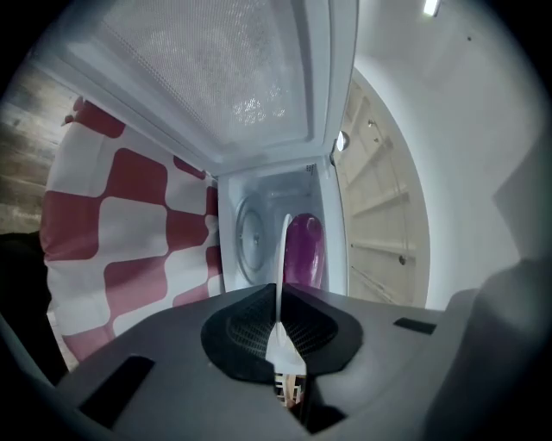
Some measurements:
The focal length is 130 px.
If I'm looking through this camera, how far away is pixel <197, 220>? 22.7 cm
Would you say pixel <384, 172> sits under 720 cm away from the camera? yep
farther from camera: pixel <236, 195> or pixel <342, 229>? pixel <236, 195>
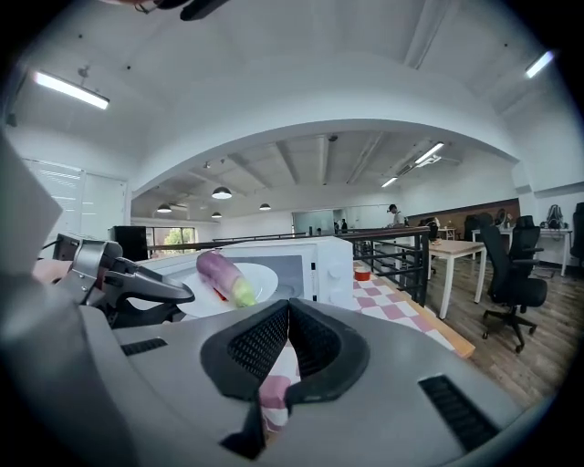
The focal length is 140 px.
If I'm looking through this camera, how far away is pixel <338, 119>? 117.6 cm
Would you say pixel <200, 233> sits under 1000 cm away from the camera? yep
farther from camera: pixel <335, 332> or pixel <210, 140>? pixel <210, 140>
